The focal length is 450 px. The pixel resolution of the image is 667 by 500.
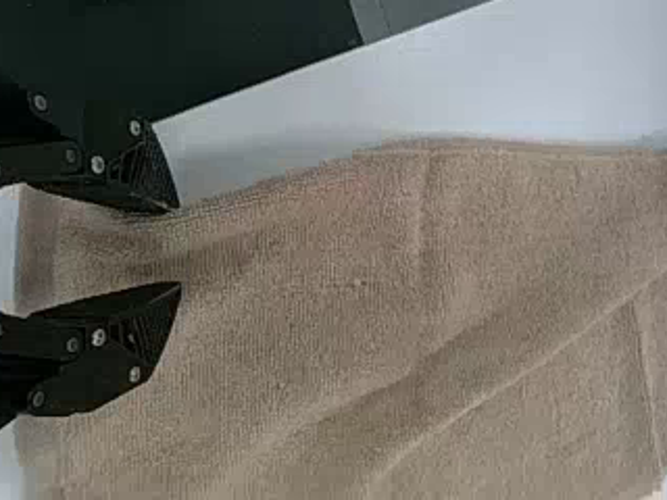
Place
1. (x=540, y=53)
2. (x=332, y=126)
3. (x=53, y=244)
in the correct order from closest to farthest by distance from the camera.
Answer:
(x=53, y=244), (x=332, y=126), (x=540, y=53)

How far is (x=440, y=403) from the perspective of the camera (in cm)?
26.4

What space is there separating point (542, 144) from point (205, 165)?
20.6 centimetres

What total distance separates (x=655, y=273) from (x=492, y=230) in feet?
0.481

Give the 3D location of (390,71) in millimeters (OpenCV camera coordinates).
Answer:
(31, -95, 240)

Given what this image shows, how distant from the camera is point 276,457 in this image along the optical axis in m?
0.238

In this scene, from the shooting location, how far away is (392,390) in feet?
0.848

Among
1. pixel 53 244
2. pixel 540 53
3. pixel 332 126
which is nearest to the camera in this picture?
pixel 53 244

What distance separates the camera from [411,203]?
0.249 metres

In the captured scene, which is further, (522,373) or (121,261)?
(522,373)

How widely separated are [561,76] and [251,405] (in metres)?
0.268

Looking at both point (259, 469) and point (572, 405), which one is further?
point (572, 405)

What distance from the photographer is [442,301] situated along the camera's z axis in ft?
0.851

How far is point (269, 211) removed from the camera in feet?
0.733

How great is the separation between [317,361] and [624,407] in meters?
0.239

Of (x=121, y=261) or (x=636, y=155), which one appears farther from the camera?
(x=636, y=155)

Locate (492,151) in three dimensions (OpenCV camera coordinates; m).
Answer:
(0.094, -0.058, 0.265)

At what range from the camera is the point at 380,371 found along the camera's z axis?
250 mm

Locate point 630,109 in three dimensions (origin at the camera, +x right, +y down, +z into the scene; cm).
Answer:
(20.2, -9.6, 30.5)

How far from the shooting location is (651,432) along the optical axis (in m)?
0.332

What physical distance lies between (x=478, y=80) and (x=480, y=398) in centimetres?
18.9

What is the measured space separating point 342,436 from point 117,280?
143mm

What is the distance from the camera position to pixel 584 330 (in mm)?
302
